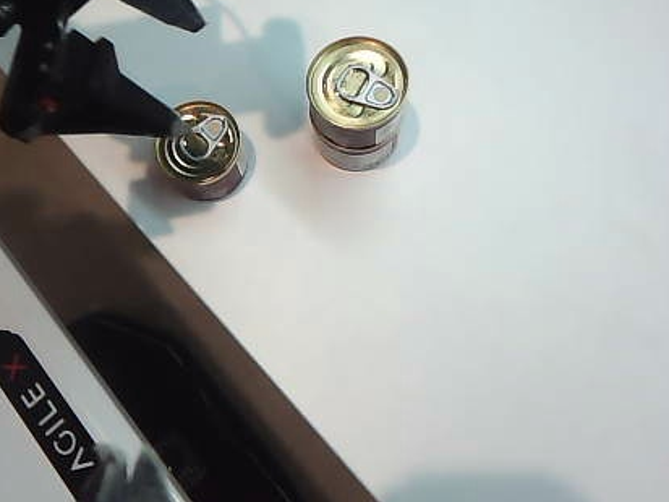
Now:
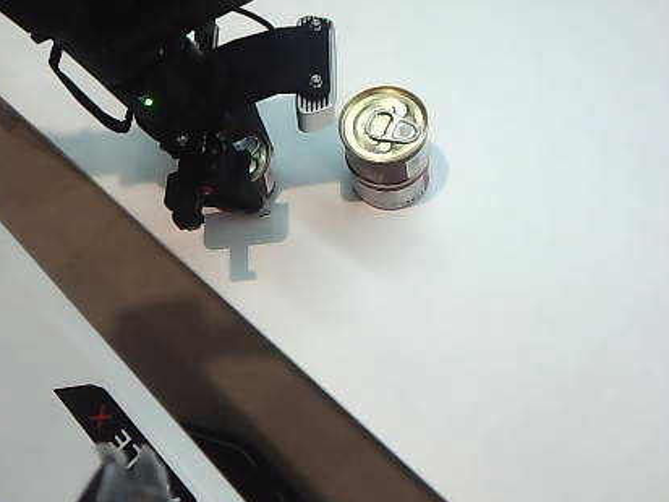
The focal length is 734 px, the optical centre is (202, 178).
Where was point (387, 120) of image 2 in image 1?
[363, 79]
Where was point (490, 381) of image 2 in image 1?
[432, 371]
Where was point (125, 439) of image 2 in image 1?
[39, 394]
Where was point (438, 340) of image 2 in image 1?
[383, 322]
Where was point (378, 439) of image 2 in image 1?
[308, 421]
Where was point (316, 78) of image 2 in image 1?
moved
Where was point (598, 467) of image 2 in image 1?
[531, 474]
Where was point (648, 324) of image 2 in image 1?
[606, 328]
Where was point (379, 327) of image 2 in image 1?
[323, 301]
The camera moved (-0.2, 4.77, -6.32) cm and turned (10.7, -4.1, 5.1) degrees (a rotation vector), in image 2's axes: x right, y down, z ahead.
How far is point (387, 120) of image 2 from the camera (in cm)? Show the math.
Match in image 1: (363, 79)
Lens distortion: small
With the camera's turn undone = (363, 79) rotated by (-10.7, 4.1, -5.1) degrees = (414, 200)
Disparity in y = 200 - 120 = 80 px
Pixels from centre = 200 - 178 = 22 px
Depth = (focal length * move down - pixels from centre * move ahead) / disparity = (734 * 4.77 - 22 * (-6.32)) / 80 = (3501.18 - (-139.04)) / 80 = 3640.22 / 80 = 45.5 cm
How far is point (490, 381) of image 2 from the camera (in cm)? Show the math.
Match in image 1: (432, 371)
Lens distortion: small
With the camera's turn undone = (432, 371) rotated by (-10.7, 4.1, -5.1) degrees = (534, 508)
Disparity in y = 508 - 381 = 127 px
Pixels from centre = 508 - 178 = 330 px
Depth = (focal length * move down - pixels from centre * move ahead) / disparity = (734 * 4.77 - 330 * (-6.32)) / 127 = (3501.18 - (-2085.6)) / 127 = 5586.78 / 127 = 44.0 cm
